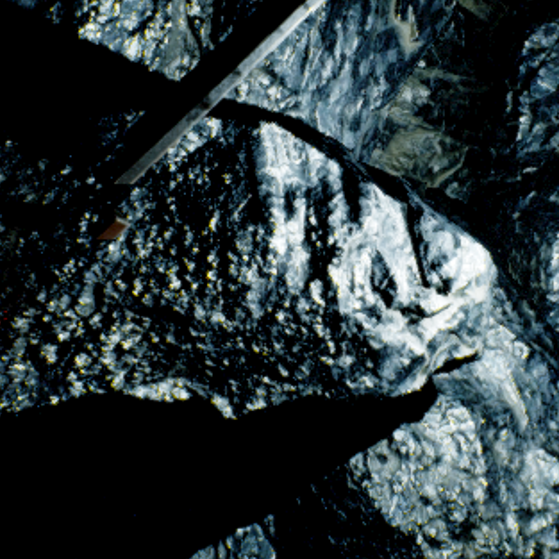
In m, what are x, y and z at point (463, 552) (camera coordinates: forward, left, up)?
(6.64, -2.09, -2.99)

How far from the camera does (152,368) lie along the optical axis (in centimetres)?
359

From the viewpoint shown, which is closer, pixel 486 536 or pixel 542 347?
pixel 486 536

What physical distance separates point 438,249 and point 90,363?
321 cm

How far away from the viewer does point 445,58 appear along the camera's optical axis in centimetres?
775

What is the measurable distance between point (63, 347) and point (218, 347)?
0.99m

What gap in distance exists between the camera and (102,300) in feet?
10.7

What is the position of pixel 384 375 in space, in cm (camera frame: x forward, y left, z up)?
(500, -93, -80)

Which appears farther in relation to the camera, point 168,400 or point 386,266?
point 386,266

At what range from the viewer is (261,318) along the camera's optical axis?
4087mm

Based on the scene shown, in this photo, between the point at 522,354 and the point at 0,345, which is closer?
the point at 0,345

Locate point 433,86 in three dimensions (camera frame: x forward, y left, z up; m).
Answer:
(7.98, -2.29, 2.88)

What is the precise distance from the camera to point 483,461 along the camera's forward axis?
7094 millimetres

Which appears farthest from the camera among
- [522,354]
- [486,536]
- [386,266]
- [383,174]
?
[522,354]

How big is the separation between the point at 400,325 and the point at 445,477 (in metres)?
2.82

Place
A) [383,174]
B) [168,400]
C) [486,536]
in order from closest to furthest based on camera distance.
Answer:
[168,400] → [383,174] → [486,536]

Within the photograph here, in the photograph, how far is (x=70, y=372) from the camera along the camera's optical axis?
3.21m

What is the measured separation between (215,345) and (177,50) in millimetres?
2254

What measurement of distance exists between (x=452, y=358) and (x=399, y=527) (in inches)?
82.0

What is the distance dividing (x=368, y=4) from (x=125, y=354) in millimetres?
4105

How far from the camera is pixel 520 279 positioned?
8.90 m

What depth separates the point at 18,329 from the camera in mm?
2976

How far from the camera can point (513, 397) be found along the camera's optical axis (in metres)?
7.76
